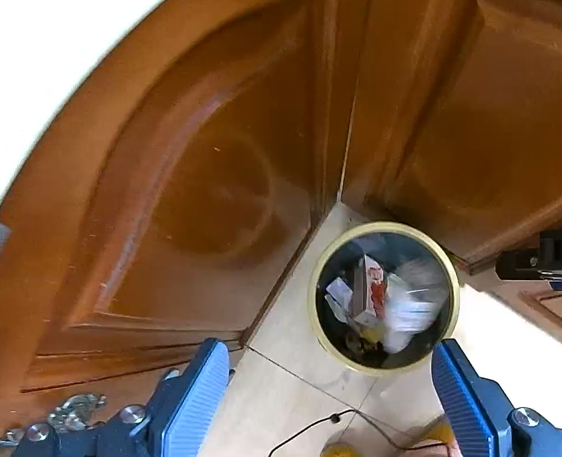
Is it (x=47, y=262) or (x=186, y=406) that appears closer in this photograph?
(x=186, y=406)

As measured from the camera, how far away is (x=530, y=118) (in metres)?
0.252

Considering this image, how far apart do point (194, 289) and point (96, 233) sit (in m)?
0.167

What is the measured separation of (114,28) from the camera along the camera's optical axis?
0.077 meters

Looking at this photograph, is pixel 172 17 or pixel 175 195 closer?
pixel 172 17

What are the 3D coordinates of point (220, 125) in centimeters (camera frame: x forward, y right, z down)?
(20.0, -3.6, -6.0)

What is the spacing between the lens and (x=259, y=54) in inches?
7.41

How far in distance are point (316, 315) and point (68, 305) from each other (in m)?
0.414

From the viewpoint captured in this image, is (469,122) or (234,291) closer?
(469,122)

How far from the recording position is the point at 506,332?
67.8 cm

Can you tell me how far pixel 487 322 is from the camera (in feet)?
2.269

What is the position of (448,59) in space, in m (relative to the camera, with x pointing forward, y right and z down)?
(0.266, 0.143, -0.154)

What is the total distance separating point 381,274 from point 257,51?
0.573 metres

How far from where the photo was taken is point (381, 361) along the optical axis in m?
0.544

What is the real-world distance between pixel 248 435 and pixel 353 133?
0.642 m

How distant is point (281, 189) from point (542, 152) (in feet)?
0.899

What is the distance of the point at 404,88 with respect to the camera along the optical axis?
338mm

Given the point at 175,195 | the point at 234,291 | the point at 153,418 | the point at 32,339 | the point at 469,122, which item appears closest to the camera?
the point at 153,418

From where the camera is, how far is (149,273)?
217 millimetres

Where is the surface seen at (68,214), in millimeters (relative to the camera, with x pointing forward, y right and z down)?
(121, -83, -7)

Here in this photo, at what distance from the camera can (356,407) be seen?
678 millimetres

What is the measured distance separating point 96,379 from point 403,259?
1.863 ft

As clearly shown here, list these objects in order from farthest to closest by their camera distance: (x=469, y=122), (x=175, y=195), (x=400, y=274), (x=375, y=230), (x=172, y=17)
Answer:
1. (x=400, y=274)
2. (x=375, y=230)
3. (x=469, y=122)
4. (x=175, y=195)
5. (x=172, y=17)
